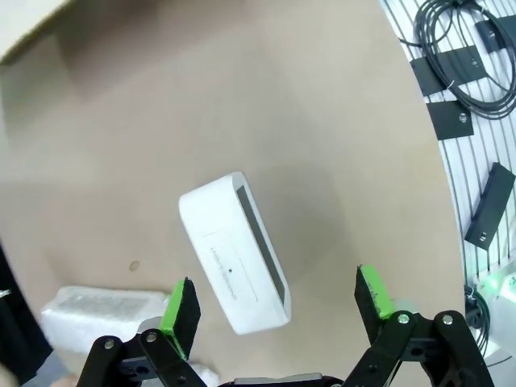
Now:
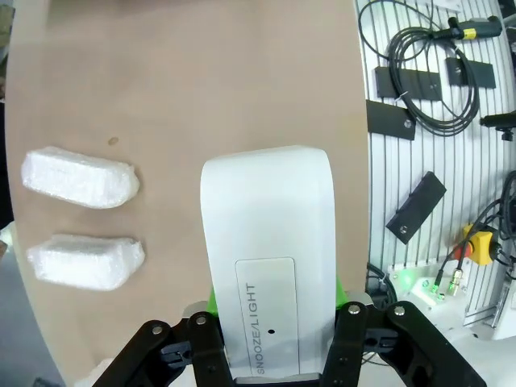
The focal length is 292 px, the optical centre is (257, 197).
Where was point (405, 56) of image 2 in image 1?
[437, 37]
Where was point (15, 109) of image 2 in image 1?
[12, 245]
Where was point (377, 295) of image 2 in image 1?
[469, 310]
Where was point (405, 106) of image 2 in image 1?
[454, 98]
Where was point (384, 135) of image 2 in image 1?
[443, 139]
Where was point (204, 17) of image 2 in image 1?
[189, 74]
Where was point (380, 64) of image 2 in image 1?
[413, 56]
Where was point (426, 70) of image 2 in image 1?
[462, 46]
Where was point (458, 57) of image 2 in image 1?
[486, 18]
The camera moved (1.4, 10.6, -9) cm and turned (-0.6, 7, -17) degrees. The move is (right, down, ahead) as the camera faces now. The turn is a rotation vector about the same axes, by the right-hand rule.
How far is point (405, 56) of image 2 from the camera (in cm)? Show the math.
Match in image 1: (437, 37)
Lens distortion: too large to triangulate
Depth ≈ 48.9 cm
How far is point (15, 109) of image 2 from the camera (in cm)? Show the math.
Match in image 1: (12, 245)
Lens distortion: too large to triangulate
Depth ≈ 36.3 cm
